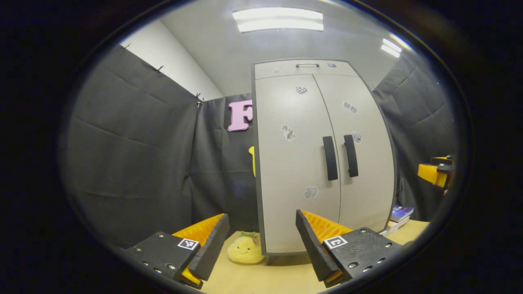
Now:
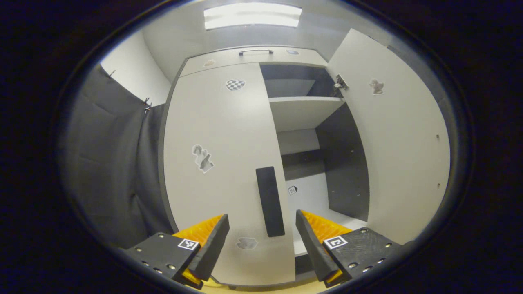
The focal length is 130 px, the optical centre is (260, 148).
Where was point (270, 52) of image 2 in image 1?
[317, 65]
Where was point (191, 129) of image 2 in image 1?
[280, 115]
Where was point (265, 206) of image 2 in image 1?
[326, 156]
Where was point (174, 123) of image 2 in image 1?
[265, 111]
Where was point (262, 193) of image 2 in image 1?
[325, 149]
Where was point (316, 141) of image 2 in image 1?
hidden
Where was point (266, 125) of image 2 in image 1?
[323, 116]
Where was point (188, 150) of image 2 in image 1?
[280, 127]
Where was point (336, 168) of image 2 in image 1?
hidden
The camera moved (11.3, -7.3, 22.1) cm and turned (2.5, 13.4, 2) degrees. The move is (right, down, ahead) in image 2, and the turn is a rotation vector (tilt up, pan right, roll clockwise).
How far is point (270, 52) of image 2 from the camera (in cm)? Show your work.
In image 1: (317, 65)
Lens distortion: too large to triangulate
Depth by eye ≈ 34.9 cm
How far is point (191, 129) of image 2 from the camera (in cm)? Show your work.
In image 1: (280, 115)
Lens distortion: too large to triangulate
Depth by eye ≈ 26.1 cm
